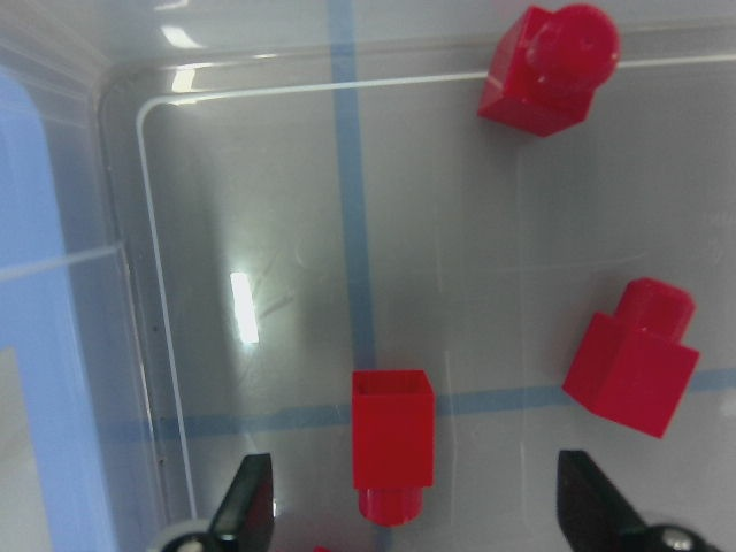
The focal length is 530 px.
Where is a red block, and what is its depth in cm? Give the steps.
Pixel: (633, 368)
Opposite edges: (610, 419), (668, 284)
Size in the image = √((668 - 610)² + (419 - 284)²) = 147 px
True size ≈ 5.7 cm
Distance from the camera = focal length · true size / size in the image = 530 · 5.7 / 147 = 20.6 cm
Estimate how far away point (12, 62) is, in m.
0.16
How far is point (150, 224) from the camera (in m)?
0.22
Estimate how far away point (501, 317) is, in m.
0.23
